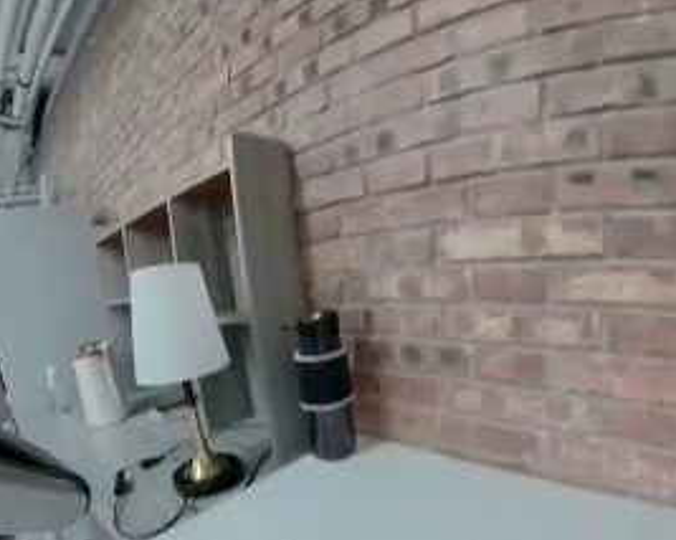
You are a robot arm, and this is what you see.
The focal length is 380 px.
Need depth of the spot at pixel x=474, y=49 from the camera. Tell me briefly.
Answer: The depth of the spot at pixel x=474, y=49 is 51.3 centimeters.
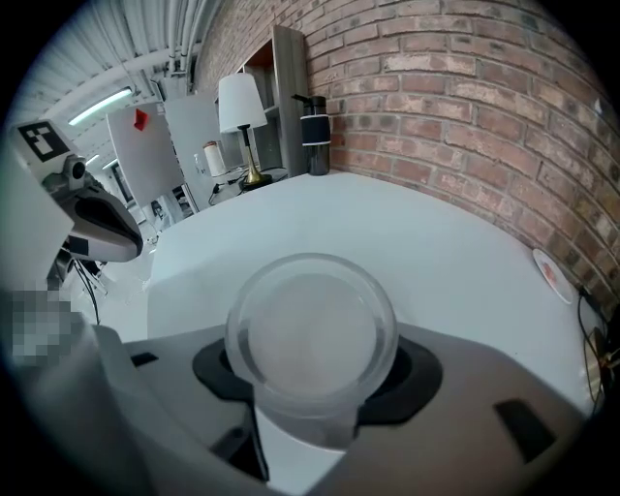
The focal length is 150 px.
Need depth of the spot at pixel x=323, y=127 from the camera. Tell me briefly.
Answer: The depth of the spot at pixel x=323, y=127 is 36.7 centimeters.
